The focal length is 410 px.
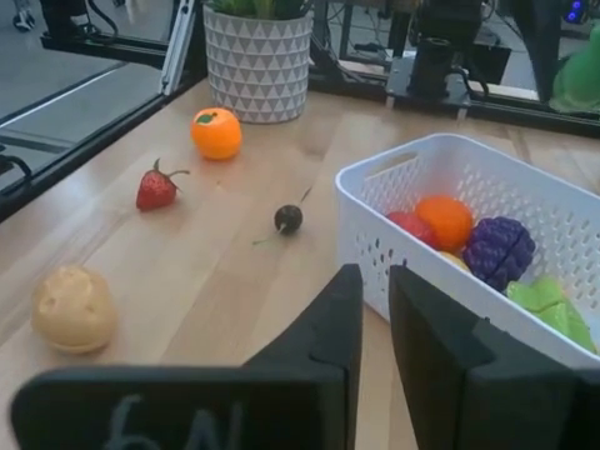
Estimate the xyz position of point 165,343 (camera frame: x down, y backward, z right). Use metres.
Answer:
(0.075, -0.265, -0.085)

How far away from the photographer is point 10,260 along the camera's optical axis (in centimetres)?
31.6

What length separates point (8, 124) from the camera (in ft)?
8.01

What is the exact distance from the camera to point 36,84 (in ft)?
9.69

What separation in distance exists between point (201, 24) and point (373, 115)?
0.29 m

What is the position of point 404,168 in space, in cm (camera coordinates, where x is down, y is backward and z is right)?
(-4.6, -32.2, 8.5)

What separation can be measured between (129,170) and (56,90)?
3030 millimetres

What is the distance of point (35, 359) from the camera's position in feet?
0.83

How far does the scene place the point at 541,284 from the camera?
26.1 cm

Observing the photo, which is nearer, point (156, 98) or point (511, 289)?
point (511, 289)

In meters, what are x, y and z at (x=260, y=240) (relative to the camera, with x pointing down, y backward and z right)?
(0.013, -0.349, -0.033)

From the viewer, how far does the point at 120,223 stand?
359mm

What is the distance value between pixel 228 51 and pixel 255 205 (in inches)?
8.39

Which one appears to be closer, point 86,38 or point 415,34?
point 415,34

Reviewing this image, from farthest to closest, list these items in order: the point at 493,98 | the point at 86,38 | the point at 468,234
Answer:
the point at 86,38
the point at 493,98
the point at 468,234

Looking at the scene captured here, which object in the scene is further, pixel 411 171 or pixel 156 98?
pixel 156 98

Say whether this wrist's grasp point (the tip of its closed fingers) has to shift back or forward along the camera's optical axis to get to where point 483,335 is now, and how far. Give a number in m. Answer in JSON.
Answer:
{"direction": "back", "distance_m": 0.042}

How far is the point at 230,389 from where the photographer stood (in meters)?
0.03

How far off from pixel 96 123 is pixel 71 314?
103.52 inches

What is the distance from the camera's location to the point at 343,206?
10.29 inches

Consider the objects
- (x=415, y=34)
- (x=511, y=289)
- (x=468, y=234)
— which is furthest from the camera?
(x=415, y=34)

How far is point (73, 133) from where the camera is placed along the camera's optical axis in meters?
2.40

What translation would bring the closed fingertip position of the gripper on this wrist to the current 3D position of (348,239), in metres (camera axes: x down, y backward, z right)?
(-0.008, -0.163, 0.014)

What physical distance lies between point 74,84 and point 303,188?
3217 mm

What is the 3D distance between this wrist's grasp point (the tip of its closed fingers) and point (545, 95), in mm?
186

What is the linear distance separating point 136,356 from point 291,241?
14.9 cm

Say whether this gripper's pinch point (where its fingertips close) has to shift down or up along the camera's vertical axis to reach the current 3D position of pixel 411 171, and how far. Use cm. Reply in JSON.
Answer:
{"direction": "up", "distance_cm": 6.2}
